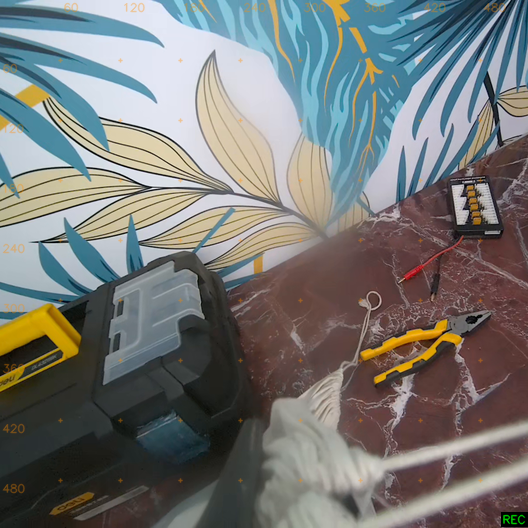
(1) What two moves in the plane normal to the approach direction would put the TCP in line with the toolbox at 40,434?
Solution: 21.6 centimetres left, 16.3 centimetres down
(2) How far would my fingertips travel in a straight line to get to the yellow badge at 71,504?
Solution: ~38.2 centimetres
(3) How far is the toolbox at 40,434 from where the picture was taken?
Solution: ~26.7 centimetres
